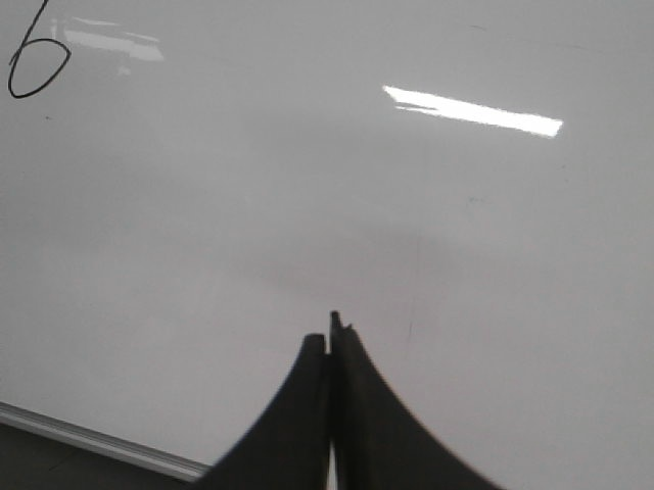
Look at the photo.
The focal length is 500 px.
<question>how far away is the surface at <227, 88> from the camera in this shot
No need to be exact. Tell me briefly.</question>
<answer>Roughly 331 mm from the viewpoint.</answer>
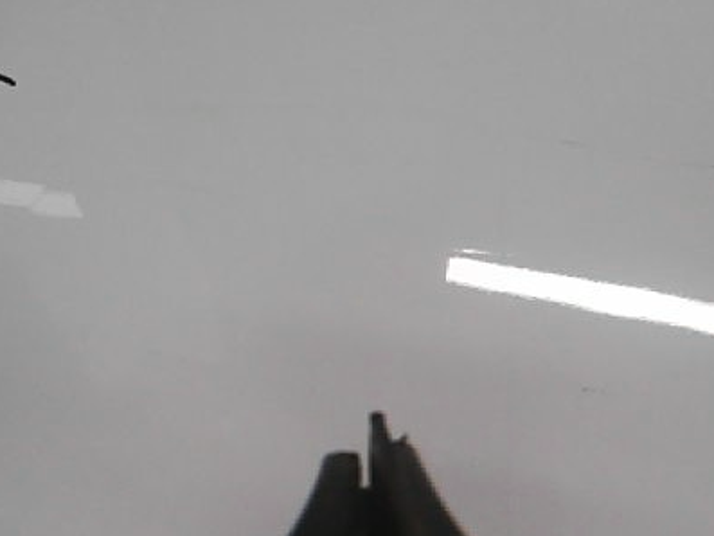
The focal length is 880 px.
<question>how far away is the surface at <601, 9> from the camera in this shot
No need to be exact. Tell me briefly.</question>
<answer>Roughly 363 mm from the viewpoint.</answer>
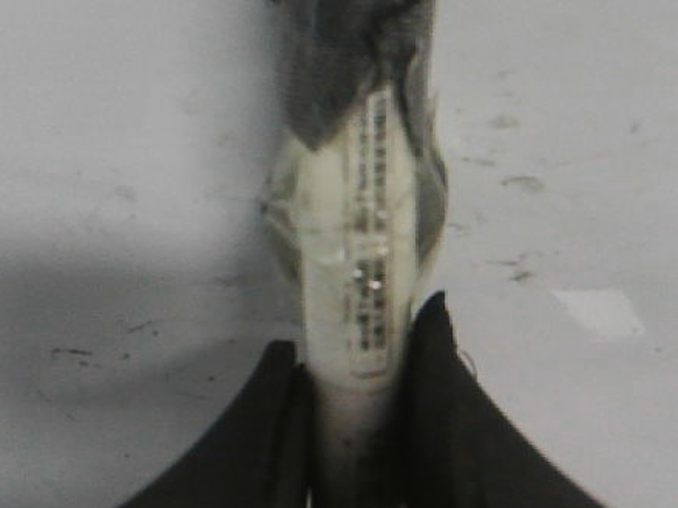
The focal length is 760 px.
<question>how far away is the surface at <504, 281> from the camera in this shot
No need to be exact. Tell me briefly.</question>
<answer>Roughly 137 mm from the viewpoint.</answer>
